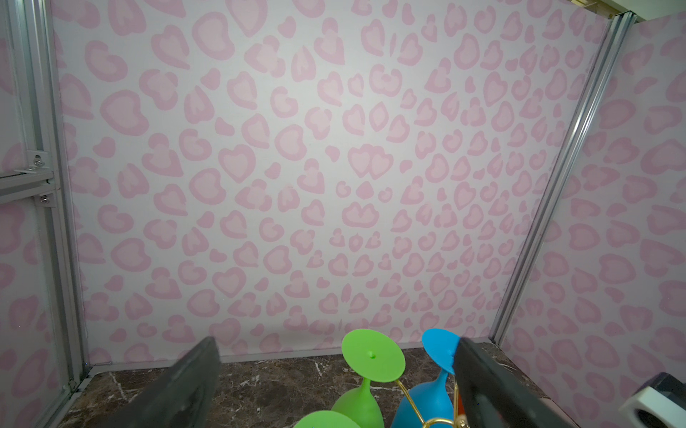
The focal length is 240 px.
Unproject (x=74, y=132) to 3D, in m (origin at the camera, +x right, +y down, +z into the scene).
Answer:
(-0.456, -0.134, 0.421)

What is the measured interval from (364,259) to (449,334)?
326 millimetres

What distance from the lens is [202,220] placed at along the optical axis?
518 millimetres

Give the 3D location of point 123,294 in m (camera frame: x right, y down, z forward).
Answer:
(-0.453, 0.163, 0.516)

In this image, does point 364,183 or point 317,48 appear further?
point 364,183

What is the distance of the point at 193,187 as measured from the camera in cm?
49.8

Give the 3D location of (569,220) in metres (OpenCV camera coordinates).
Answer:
(0.699, 0.018, 0.709)

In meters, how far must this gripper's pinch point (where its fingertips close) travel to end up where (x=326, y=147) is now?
0.497

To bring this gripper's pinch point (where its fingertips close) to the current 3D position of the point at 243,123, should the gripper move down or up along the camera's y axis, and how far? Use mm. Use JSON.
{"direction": "up", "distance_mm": 225}

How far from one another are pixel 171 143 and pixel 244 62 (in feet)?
0.674

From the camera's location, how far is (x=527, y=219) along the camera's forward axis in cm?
76.5

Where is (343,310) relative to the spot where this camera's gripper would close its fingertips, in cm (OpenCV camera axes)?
(2.8, 20.6, 58.6)

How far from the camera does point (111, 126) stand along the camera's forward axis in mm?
433

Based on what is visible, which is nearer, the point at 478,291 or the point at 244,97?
the point at 244,97

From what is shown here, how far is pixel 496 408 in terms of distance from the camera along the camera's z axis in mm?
71

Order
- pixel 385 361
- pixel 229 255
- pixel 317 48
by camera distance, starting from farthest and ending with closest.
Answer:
pixel 229 255 > pixel 317 48 > pixel 385 361

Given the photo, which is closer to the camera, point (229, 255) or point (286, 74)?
point (286, 74)

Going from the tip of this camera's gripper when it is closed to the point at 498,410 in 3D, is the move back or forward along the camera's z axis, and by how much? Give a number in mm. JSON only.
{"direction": "back", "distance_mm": 25}

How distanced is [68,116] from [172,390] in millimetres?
574

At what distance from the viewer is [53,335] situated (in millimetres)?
468

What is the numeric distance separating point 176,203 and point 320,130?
33.6 cm

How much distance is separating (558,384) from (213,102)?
1.142 m

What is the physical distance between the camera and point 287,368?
599 mm

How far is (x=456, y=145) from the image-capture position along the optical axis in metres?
0.636

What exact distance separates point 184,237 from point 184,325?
0.683 feet

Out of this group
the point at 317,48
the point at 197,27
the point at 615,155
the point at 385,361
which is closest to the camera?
the point at 385,361

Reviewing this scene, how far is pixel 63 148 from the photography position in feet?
1.368
